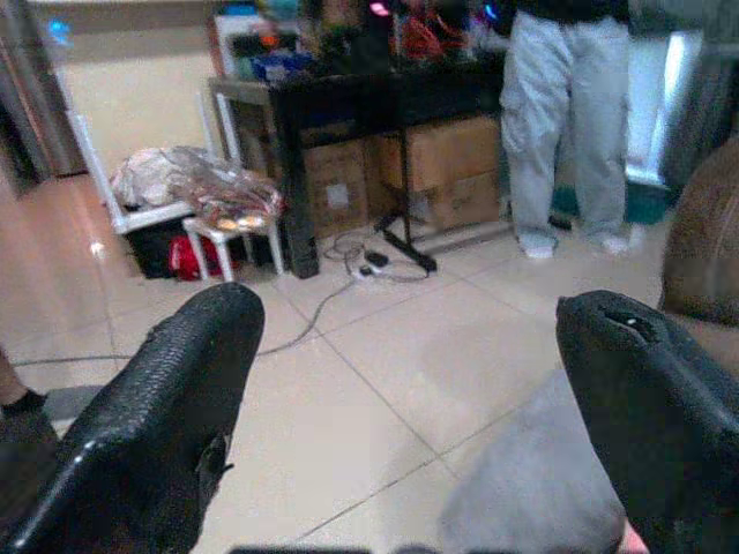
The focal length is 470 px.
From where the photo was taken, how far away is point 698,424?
6.3cm

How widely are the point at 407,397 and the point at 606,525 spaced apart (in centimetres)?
64.5

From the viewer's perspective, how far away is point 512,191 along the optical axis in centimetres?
170.5

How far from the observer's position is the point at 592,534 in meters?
0.55

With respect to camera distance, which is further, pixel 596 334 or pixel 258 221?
pixel 258 221

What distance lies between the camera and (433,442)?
1025 millimetres

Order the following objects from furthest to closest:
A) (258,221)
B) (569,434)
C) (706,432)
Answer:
(258,221) > (569,434) > (706,432)

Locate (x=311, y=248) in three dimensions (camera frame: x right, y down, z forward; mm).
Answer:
(-239, -109, 1688)

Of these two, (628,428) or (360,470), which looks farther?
(360,470)

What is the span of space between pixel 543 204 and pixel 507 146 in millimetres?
244

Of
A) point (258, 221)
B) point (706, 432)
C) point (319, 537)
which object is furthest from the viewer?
point (258, 221)

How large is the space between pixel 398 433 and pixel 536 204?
99.4 cm

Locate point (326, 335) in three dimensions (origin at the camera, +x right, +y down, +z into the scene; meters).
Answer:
(-0.153, 0.167, 1.396)

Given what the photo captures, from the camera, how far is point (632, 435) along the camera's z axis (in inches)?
2.97

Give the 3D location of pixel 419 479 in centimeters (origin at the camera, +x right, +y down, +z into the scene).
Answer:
(8.4, 40.6, 95.0)

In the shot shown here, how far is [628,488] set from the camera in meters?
0.08

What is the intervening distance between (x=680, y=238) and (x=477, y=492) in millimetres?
484

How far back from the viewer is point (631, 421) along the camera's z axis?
0.248 ft

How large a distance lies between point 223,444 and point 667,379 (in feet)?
0.23

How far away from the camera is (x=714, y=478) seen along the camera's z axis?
62mm

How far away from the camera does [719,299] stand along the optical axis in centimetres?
68.7

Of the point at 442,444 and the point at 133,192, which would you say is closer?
the point at 442,444
